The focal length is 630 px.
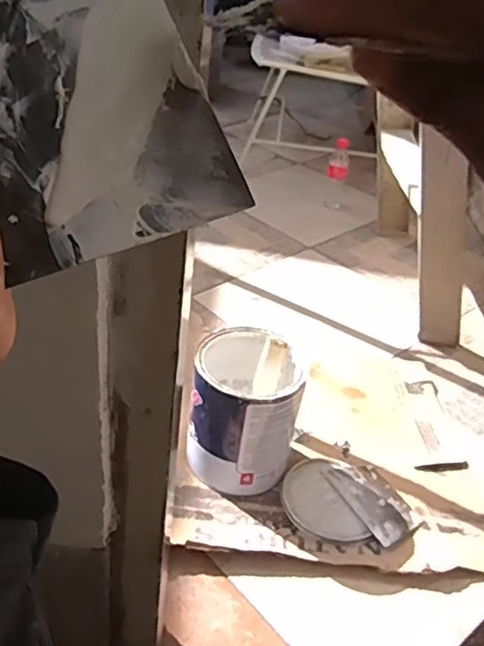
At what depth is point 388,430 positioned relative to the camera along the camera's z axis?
1190 mm

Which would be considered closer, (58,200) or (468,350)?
(58,200)

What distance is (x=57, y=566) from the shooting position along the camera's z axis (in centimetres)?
60.1

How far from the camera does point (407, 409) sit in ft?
4.105

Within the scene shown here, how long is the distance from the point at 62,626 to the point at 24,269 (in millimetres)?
556

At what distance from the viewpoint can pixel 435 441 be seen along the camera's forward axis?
3.933 ft

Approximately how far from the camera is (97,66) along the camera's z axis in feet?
0.663

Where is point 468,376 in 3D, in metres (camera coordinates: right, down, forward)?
(0.465, 0.111, 1.393)

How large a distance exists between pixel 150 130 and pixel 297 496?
0.864 metres

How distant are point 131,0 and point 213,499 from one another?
34.72 inches

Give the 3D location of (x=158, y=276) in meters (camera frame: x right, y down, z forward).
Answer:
(-0.051, -0.029, 0.376)

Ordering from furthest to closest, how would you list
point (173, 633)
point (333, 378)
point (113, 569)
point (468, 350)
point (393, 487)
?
point (468, 350) → point (333, 378) → point (393, 487) → point (173, 633) → point (113, 569)

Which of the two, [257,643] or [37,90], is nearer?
[37,90]

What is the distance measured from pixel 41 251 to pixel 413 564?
0.872 m

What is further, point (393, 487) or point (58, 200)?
point (393, 487)

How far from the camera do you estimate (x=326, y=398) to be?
1195 millimetres

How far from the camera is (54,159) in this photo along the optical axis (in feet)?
0.646

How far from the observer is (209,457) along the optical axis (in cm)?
100.7

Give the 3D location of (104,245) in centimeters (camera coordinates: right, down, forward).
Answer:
(-4.7, -2.6, 20.7)

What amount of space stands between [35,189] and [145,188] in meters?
0.038

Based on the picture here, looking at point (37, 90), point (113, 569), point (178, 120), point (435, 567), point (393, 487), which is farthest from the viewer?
point (393, 487)

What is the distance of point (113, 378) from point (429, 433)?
0.912 m

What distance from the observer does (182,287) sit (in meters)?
0.382
